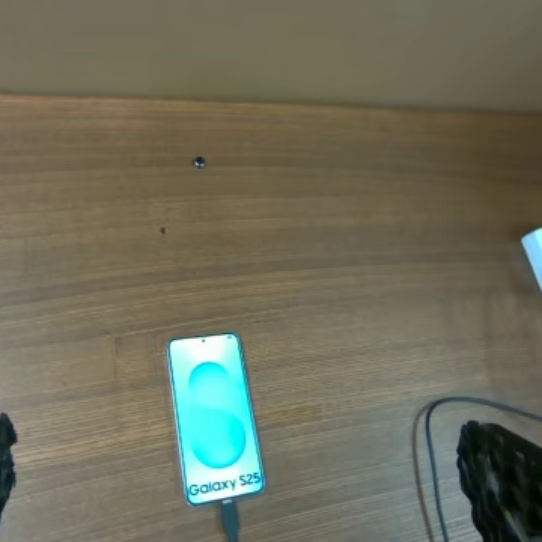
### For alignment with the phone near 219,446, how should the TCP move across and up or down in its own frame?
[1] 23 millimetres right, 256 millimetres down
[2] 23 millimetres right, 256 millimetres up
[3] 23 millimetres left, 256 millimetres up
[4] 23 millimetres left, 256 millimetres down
[4] 23 millimetres left, 256 millimetres down

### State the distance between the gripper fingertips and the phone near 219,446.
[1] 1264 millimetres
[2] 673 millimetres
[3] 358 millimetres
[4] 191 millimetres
[3] 358 millimetres

